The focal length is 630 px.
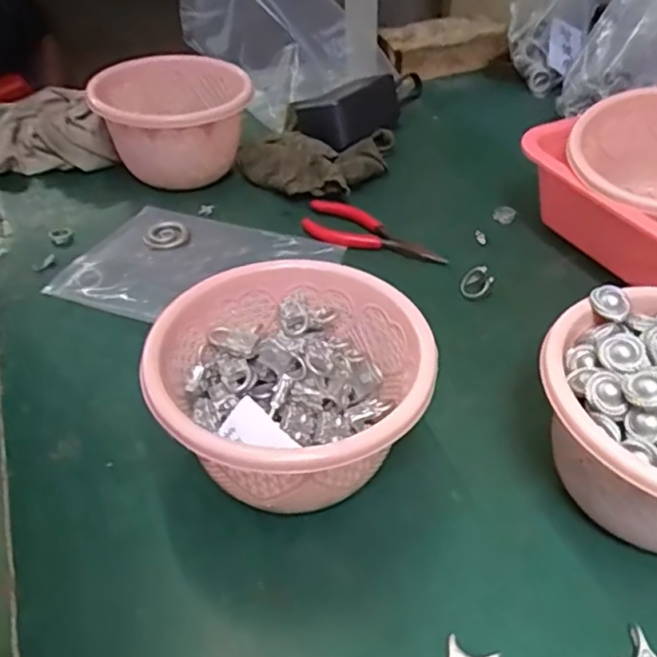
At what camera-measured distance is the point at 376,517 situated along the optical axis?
352 millimetres

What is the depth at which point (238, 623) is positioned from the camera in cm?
31.7

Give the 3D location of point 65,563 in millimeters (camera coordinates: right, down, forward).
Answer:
(-139, 125, 336)

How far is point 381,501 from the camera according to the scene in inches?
14.14

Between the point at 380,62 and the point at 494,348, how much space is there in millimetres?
482

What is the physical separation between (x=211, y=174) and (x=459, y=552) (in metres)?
0.439

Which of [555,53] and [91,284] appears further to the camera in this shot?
[555,53]

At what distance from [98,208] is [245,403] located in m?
0.323

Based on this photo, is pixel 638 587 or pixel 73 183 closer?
pixel 638 587

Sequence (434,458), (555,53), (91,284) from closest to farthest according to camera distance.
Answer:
(434,458) → (91,284) → (555,53)

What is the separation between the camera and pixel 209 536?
1.146 feet

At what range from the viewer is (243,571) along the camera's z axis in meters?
0.336

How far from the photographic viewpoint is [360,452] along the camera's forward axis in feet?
0.939

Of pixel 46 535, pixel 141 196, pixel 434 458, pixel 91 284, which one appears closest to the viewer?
pixel 46 535

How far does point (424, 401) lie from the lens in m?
0.308

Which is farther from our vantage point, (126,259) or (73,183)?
(73,183)

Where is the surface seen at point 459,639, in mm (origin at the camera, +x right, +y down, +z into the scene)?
(62, 148, 303)

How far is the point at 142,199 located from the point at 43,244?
0.334 ft

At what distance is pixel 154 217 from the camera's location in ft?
1.865

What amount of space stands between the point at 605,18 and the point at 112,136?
0.516 metres

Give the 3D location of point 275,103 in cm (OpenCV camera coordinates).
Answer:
(-6.1, -25.9, 73.0)

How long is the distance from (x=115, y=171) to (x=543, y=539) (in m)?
0.490

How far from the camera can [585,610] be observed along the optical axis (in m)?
0.317
